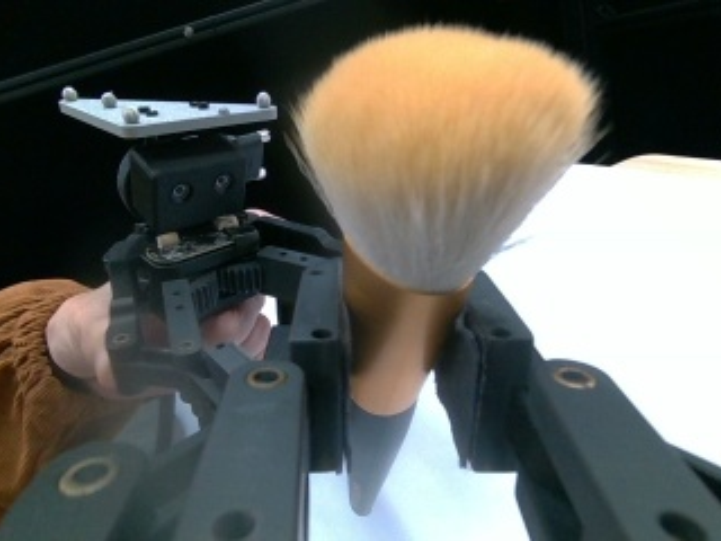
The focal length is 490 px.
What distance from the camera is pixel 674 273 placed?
0.34 metres

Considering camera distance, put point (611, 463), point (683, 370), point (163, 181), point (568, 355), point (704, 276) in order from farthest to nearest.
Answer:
1. point (704, 276)
2. point (568, 355)
3. point (683, 370)
4. point (163, 181)
5. point (611, 463)

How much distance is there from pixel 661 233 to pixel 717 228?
0.119 ft

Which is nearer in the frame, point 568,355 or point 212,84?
point 568,355

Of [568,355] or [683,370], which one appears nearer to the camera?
[683,370]

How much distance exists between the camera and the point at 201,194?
0.660ft

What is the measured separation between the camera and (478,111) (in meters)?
0.06

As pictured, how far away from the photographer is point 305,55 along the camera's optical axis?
45.69 inches

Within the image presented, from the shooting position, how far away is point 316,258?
20.7 cm

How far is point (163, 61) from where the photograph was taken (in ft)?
3.51

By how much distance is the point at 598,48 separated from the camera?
1180mm

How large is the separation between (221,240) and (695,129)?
1.34 metres

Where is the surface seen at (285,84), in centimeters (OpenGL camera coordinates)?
(-18.1, 44.4, -116.3)

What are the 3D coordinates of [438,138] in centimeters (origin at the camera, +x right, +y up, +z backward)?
(1.0, 1.6, -6.1)

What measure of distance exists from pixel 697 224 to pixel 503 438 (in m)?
0.40

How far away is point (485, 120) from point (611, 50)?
1.35 m

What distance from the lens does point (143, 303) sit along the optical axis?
186 millimetres
